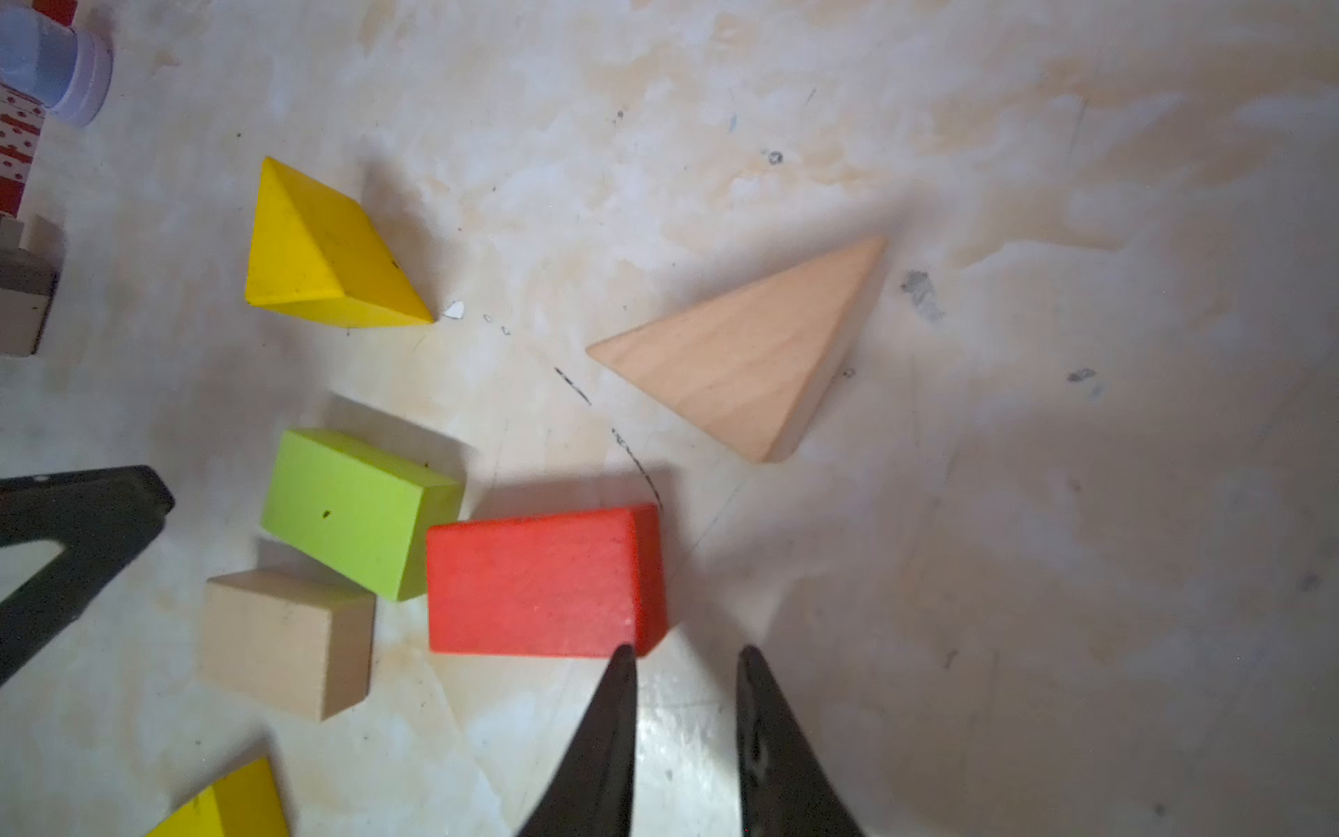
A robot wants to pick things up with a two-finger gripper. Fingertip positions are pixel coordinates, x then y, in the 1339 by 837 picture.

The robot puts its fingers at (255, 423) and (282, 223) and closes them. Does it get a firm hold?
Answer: No

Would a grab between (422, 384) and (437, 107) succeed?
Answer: No

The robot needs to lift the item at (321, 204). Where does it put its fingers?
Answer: [[308, 345], [402, 223]]

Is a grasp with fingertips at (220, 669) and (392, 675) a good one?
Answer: Yes

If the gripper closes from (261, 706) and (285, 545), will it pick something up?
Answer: Yes

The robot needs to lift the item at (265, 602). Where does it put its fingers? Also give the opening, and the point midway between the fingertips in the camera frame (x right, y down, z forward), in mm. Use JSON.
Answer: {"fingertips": [[265, 502], [326, 778]], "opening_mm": 84, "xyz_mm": [-122, 66, 151]}

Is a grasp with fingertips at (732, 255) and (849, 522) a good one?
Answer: Yes

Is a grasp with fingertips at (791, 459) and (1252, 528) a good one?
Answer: No

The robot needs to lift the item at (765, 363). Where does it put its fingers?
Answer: [[732, 275], [794, 521]]

